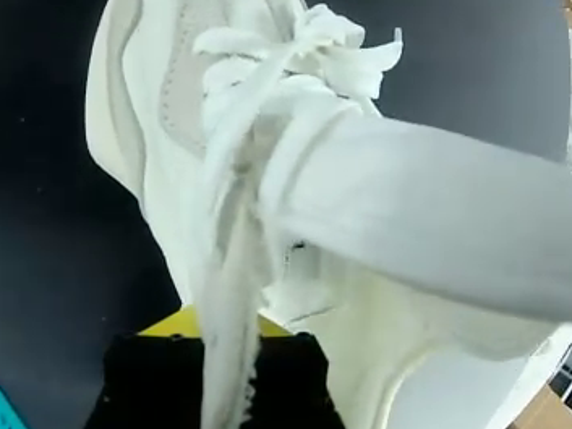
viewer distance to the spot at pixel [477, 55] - 263 mm
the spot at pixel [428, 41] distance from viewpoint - 231 mm
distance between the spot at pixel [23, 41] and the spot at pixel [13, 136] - 53 mm
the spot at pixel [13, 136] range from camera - 135 mm
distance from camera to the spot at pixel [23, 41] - 120 mm
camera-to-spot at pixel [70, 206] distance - 163 mm
